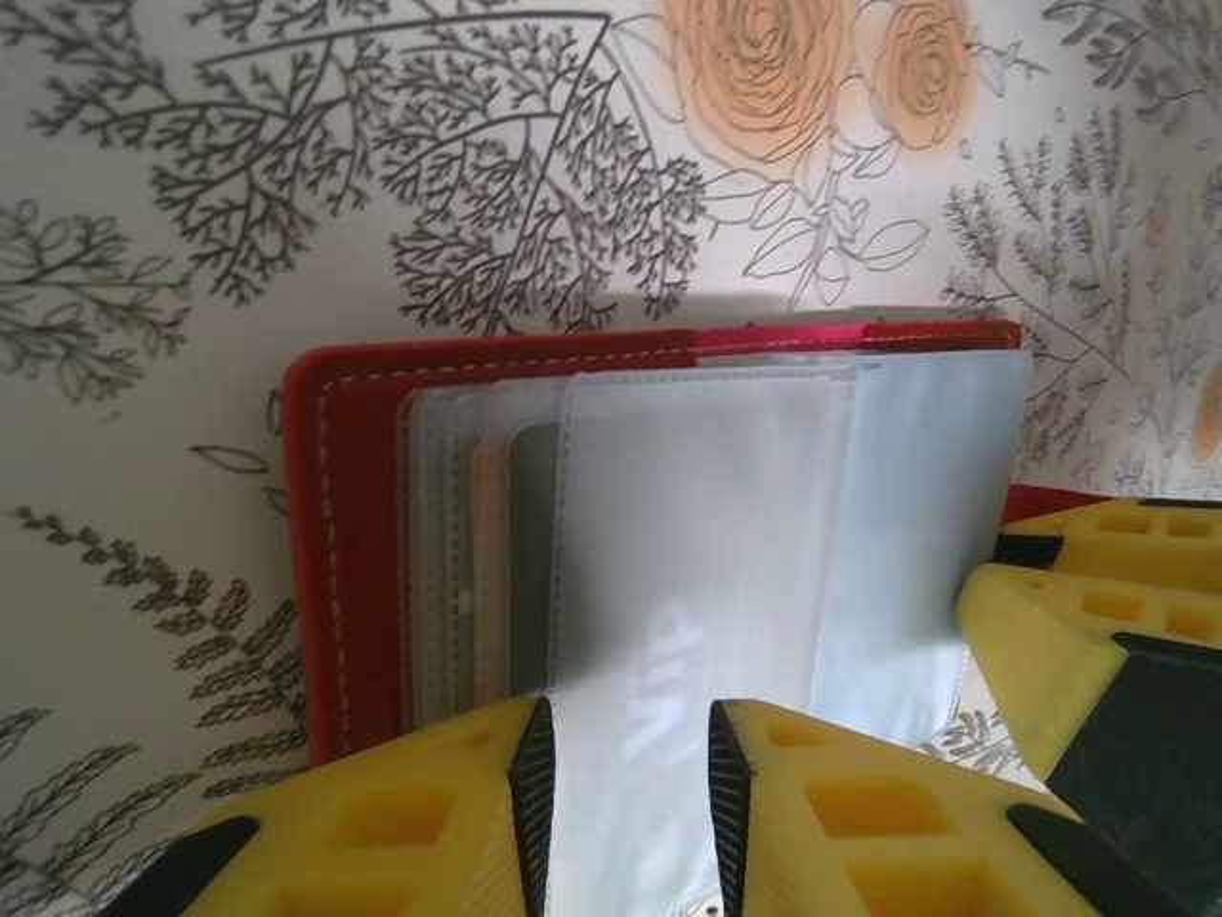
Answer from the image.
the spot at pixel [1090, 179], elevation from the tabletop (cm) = 0.0
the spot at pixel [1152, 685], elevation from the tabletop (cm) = 5.2
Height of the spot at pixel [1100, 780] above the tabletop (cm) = 4.7
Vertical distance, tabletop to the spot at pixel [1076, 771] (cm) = 4.4
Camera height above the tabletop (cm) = 8.8
